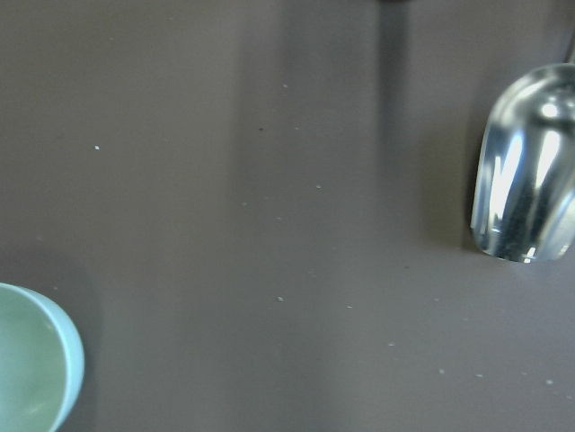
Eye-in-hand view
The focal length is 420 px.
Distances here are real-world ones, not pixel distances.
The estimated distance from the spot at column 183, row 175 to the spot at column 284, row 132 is 9.4 cm.
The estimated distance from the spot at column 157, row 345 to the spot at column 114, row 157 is 16.7 cm.
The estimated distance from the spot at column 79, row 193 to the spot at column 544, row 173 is 38.0 cm.
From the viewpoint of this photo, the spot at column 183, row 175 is 36.0 cm away.
